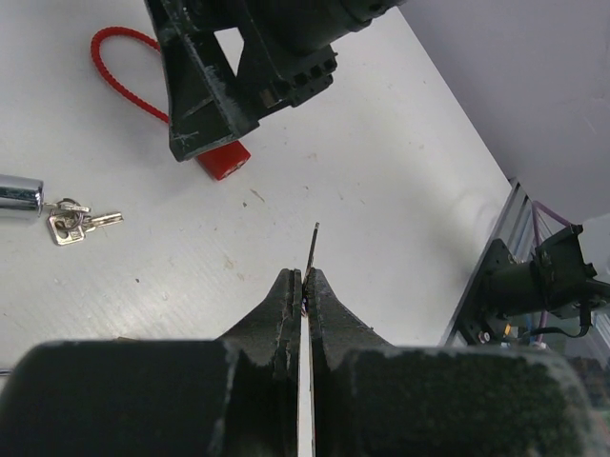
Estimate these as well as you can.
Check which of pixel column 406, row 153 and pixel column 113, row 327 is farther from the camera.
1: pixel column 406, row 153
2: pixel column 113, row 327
1
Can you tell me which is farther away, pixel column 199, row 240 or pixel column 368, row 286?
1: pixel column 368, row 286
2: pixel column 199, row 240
1
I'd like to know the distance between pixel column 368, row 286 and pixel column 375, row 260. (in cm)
3.1 centimetres
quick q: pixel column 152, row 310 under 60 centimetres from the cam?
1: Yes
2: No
1
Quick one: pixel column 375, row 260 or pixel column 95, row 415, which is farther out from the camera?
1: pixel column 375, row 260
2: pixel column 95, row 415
1
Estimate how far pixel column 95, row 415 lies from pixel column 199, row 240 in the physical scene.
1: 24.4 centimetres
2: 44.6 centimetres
1
